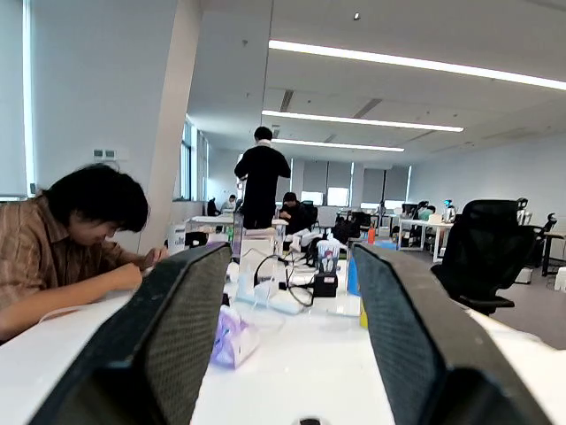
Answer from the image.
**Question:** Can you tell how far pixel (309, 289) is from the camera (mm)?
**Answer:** 906 millimetres

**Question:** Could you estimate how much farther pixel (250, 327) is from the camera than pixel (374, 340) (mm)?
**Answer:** 456 millimetres

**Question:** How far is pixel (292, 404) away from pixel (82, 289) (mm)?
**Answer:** 642 millimetres

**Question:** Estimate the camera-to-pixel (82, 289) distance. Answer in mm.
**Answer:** 710 millimetres

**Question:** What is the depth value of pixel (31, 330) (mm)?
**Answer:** 573 millimetres

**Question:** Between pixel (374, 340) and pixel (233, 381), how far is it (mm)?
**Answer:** 438 millimetres

